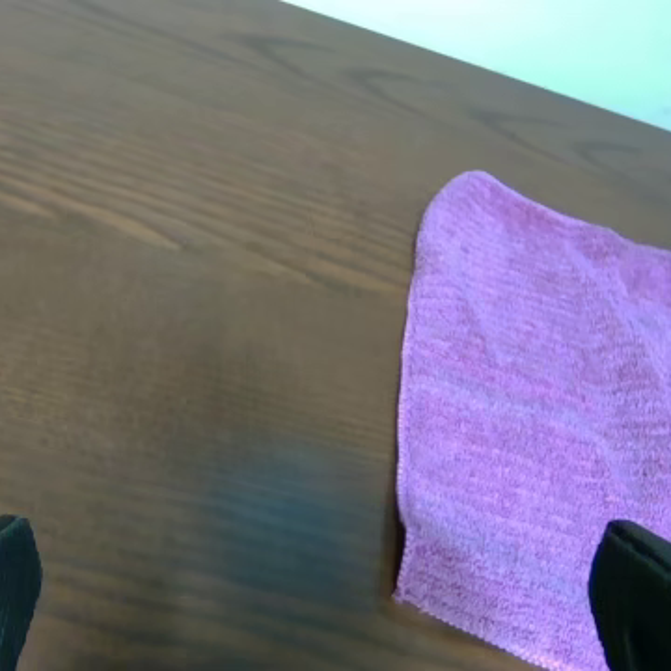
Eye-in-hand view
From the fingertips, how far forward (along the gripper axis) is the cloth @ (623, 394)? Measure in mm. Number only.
213

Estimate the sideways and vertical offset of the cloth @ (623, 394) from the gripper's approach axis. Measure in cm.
right by 17, then down by 10

